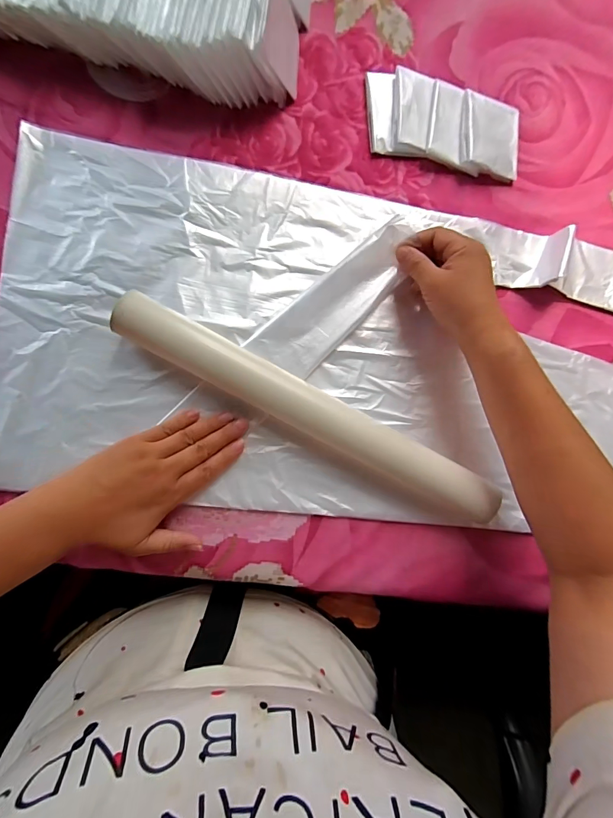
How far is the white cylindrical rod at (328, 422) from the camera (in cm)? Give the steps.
Edges: (115, 309), (495, 513)
True span ≈ 37.4 cm
Span in pixels = √((495 - 115)² + (513 - 309)²) = 431 px
Focal length ≈ 380 px
Distance from the camera = focal length × true span / span in pixels = 380 × 37.4 / 431 = 33.0 cm
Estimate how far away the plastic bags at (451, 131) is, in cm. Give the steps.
Edges: (366, 104), (518, 139)
True span ≈ 15.8 cm
Span in pixels = √((518 - 366)² + (139 - 104)²) = 156 px
Distance from the camera = focal length × true span / span in pixels = 380 × 15.8 / 156 = 38.5 cm
